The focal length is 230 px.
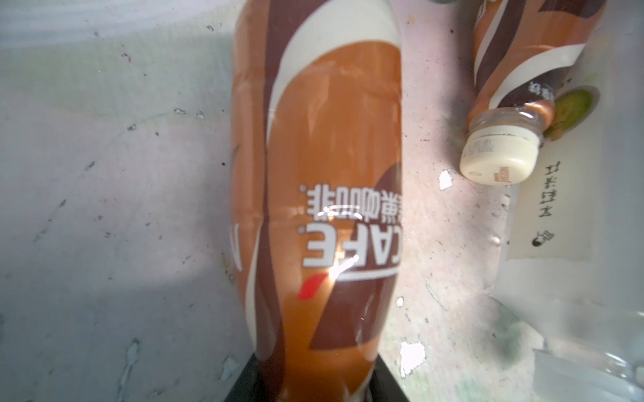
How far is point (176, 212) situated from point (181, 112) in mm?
46

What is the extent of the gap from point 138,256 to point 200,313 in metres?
0.04

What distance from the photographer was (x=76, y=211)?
93 mm

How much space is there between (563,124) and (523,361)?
12.5 cm

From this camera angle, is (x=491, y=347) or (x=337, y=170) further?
(x=491, y=347)

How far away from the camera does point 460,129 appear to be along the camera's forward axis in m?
0.15

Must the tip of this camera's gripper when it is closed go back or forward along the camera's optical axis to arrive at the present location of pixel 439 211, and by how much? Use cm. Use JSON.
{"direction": "forward", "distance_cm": 3.8}

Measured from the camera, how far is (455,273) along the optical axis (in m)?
0.13

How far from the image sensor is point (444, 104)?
14.7 centimetres

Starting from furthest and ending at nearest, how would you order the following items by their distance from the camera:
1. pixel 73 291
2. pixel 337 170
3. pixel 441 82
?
pixel 441 82 > pixel 73 291 > pixel 337 170

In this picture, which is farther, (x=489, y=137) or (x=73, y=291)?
(x=489, y=137)

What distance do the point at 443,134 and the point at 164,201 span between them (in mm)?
160

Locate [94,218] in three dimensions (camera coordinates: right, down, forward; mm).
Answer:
(-92, -1, 94)

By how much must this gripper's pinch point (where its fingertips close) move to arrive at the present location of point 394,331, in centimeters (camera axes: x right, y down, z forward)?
(4.1, 0.2, 1.9)

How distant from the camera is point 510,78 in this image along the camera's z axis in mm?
117

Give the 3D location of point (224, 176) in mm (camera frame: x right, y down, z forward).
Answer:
(-43, -19, 108)

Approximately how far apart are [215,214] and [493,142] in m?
0.14

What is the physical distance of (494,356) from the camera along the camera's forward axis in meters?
0.12

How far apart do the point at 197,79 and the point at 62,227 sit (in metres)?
0.08

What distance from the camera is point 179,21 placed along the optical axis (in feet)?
0.38

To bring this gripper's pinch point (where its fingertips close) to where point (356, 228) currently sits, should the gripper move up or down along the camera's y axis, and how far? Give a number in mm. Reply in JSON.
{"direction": "up", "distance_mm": 49}

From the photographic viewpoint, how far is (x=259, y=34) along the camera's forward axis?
0.06 metres

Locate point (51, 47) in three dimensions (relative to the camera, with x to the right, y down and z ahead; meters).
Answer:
(-0.117, -0.073, 0.102)

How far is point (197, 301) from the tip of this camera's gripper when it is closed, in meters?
0.05

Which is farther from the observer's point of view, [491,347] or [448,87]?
[448,87]

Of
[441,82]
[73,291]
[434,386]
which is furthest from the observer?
[441,82]

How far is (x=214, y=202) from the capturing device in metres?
0.10
